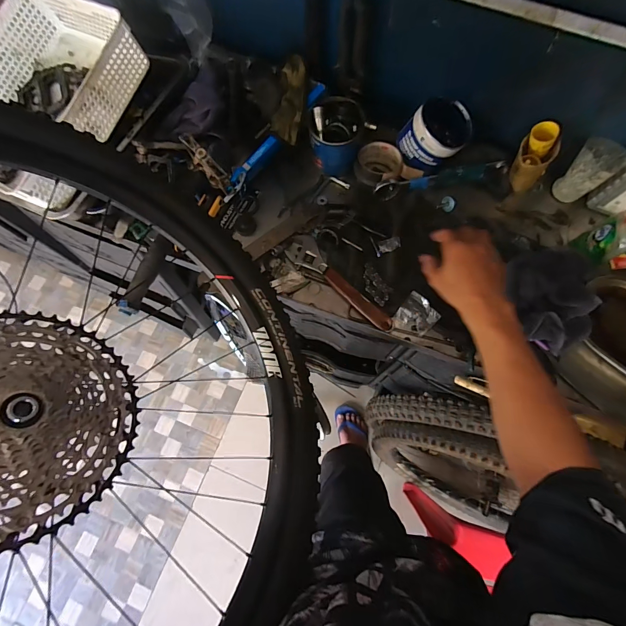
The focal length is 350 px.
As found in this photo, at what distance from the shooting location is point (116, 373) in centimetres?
36.5

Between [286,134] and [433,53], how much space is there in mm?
267

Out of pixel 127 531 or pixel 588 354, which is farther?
pixel 127 531

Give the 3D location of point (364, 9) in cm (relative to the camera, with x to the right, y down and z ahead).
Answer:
(7.8, -46.1, 52.8)

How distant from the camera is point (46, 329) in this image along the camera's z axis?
1.104ft

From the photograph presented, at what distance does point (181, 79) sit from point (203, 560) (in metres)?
1.47

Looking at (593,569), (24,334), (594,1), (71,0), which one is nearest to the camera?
(593,569)

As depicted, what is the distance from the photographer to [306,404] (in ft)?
1.72

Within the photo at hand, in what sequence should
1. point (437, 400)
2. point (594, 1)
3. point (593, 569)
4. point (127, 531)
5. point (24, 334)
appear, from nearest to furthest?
point (593, 569)
point (24, 334)
point (594, 1)
point (437, 400)
point (127, 531)

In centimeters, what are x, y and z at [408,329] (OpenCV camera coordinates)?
(16.0, 2.8, 58.3)

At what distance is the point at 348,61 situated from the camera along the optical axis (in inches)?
23.60

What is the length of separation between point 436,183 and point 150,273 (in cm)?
54.9

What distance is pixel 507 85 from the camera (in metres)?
0.55

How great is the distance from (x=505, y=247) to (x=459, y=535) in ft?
2.33

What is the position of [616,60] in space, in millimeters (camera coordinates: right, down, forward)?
(416, -346, 477)

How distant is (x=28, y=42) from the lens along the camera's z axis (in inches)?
24.23

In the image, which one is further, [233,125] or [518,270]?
[233,125]

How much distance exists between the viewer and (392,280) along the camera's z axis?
609mm

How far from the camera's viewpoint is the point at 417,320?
0.58 metres

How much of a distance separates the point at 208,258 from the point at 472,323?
39.1 cm

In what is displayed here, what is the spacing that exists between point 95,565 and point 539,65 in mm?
1789

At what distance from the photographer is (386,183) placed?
634mm

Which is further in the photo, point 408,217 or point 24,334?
point 408,217
